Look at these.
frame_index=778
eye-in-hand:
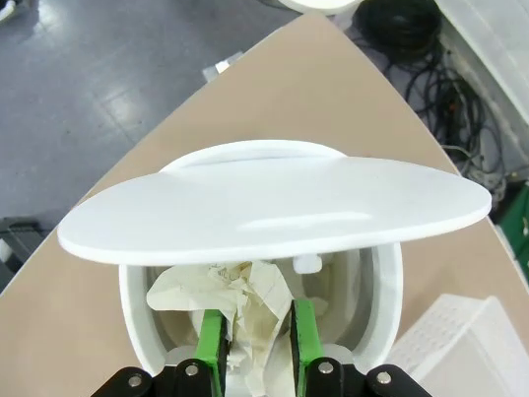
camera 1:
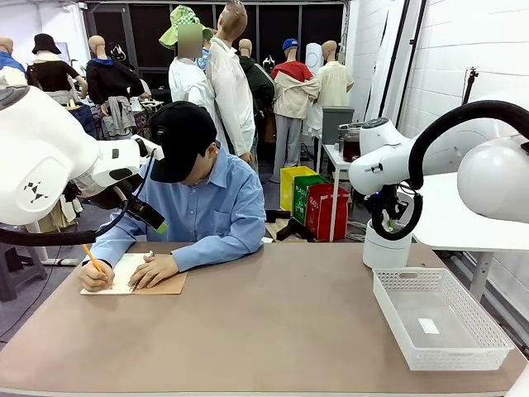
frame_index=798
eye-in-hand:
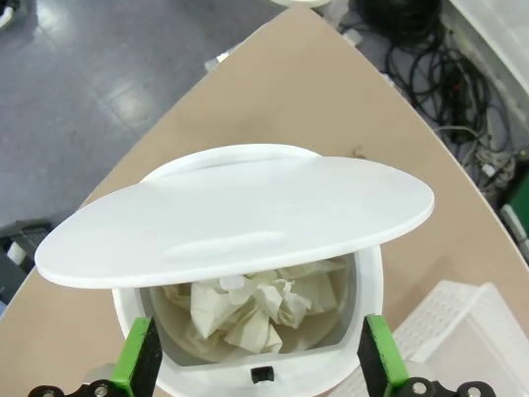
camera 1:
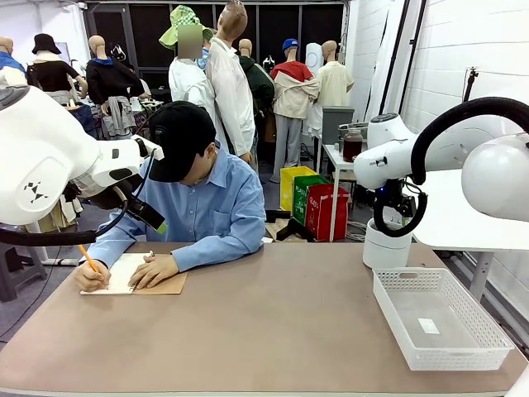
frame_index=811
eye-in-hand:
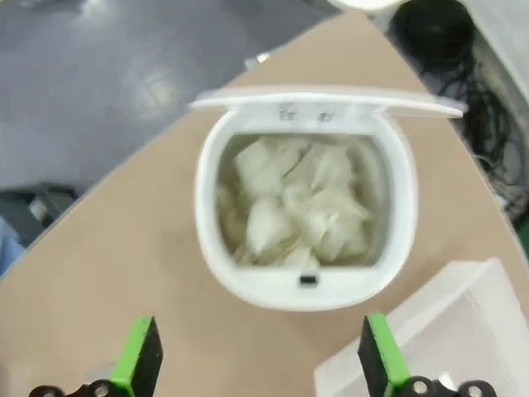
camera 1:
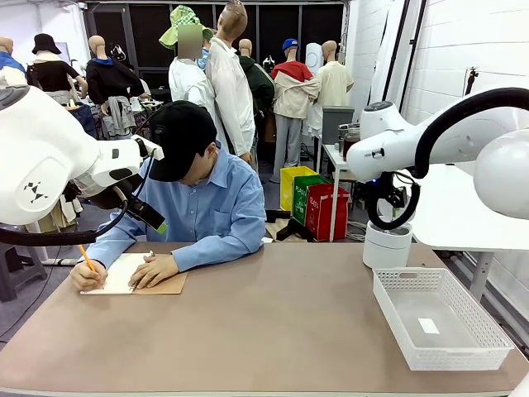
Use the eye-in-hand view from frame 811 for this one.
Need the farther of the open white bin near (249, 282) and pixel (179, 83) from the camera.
pixel (179, 83)
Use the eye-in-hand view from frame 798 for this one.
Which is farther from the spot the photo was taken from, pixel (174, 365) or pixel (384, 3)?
pixel (384, 3)
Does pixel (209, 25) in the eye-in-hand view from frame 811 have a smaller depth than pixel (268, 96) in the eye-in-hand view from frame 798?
No
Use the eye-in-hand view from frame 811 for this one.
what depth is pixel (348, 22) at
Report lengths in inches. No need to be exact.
14
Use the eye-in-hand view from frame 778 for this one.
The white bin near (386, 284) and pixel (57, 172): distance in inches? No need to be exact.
49
